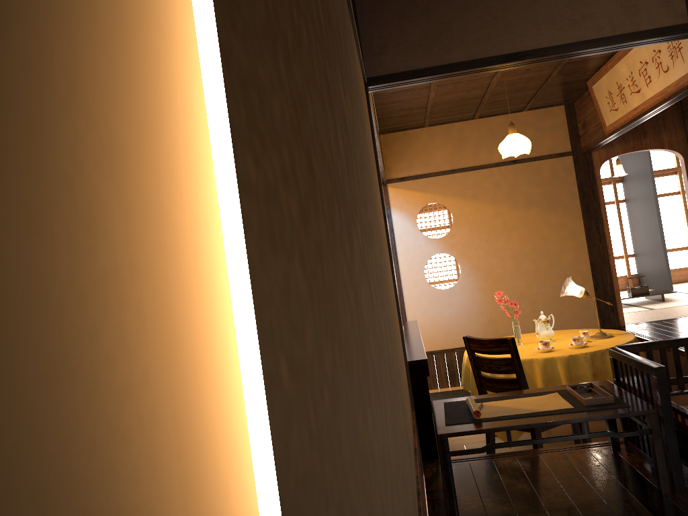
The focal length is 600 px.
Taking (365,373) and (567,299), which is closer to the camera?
(365,373)

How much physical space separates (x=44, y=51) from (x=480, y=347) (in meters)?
3.77

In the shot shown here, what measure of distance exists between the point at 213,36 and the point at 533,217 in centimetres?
465

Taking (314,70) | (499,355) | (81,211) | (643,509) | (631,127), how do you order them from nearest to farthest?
1. (81,211)
2. (314,70)
3. (643,509)
4. (499,355)
5. (631,127)

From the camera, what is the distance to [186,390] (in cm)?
32

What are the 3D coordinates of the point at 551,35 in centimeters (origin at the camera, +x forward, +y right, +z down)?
(307, 107, -106)

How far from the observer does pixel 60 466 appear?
0.20 m

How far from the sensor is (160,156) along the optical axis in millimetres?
334

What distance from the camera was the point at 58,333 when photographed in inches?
8.2

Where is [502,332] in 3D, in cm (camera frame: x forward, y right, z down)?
(683, 182, 105)

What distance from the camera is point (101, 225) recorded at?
251 mm

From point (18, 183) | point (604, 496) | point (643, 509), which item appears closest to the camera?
point (18, 183)

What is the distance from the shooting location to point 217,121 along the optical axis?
330cm

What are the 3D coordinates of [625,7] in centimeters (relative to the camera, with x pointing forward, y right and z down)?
(304, 144, -119)

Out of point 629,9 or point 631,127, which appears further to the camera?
point 631,127

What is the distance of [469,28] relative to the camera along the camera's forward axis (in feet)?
10.2

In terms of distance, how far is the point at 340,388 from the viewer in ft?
1.49

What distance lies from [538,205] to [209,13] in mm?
4689

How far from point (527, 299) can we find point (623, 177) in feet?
17.1

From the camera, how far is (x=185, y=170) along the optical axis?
37 centimetres

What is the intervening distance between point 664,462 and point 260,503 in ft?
6.50

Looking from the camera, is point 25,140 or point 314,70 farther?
point 314,70

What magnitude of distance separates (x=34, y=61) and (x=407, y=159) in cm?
690
